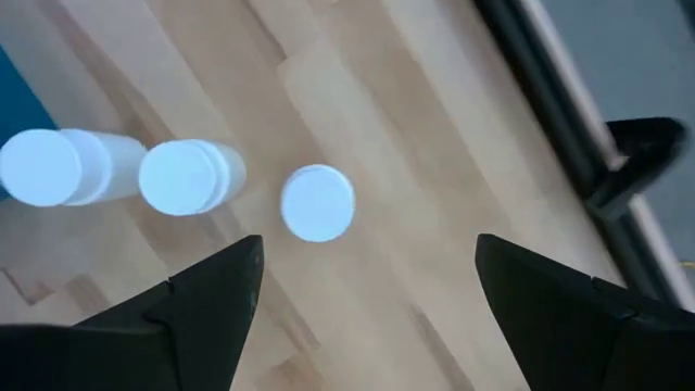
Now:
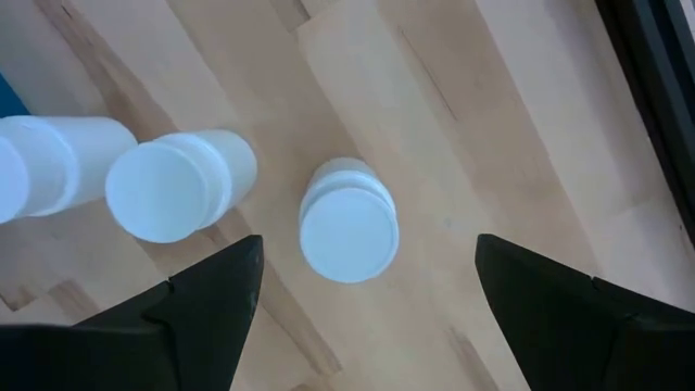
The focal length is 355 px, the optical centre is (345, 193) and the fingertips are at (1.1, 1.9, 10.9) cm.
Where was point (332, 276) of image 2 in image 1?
[306, 237]
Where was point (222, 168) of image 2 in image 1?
[223, 163]
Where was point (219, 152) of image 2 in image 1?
[221, 152]
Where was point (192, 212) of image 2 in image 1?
[202, 191]
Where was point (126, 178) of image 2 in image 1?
[155, 167]
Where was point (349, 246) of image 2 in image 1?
[319, 212]
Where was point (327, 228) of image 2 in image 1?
[304, 199]
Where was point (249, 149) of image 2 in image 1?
[239, 157]
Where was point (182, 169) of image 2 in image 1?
[196, 161]
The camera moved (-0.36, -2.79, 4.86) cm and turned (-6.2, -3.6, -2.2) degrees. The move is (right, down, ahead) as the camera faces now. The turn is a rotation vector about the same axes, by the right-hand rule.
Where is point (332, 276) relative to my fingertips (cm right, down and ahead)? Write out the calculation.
Same point in image 1: (306, 237)
Lens distortion: small
Without the rotation = (306, 237) rotated by (6.2, 3.6, 2.2) degrees = (328, 197)
Parallax in y = 197 − 276 = -79 px
Pixels from centre = 197 − 193 = 4 px
Depth = (focal length × move down − pixels from centre × move ahead) / parallax = (355 × (-2.79) − 4 × 4.86) / (-79) = (-990.45 − 19.44) / (-79) = -1009.89 / (-79) = 12.8 cm
Right of the camera = (x − centre x) × depth / focal length = (332 − 345) × 12.8 / 355 = -0.5 cm
Down from the camera = (y − centre y) × depth / focal length = (276 − 193) × 12.8 / 355 = 3.0 cm
From the fingertips = (right, down, depth) − fingertips = (-0.5, 3.0, 12.8) − (1.1, 1.9, 10.9) = (-1.6, 1.1, 1.9) cm
If I closed now, would that point be between the fingertips? maybe
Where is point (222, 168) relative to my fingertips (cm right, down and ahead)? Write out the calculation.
Same point in image 1: (223, 163)
Lens distortion: small
Without the rotation = (223, 163) rotated by (6.2, 3.6, 2.2) degrees = (248, 121)
Parallax in y = 121 − 168 = -47 px
Pixels from centre = 121 − 193 = -72 px
Depth = (focal length × move down − pixels from centre × move ahead) / parallax = (355 × (-2.79) − (-72) × 4.86) / (-47) = (-990.45 − (-349.92)) / (-47) = -640.53 / (-47) = 13.6 cm
Right of the camera = (x − centre x) × depth / focal length = (222 − 345) × 13.6 / 355 = -4.7 cm
Down from the camera = (y − centre y) × depth / focal length = (168 − 193) × 13.6 / 355 = -1.0 cm
From the fingertips = (right, down, depth) − fingertips = (-4.7, -1.0, 13.6) − (1.1, 1.9, 10.9) = (-5.8, -2.9, 2.7) cm
If I closed now, would that point be between the fingertips? no
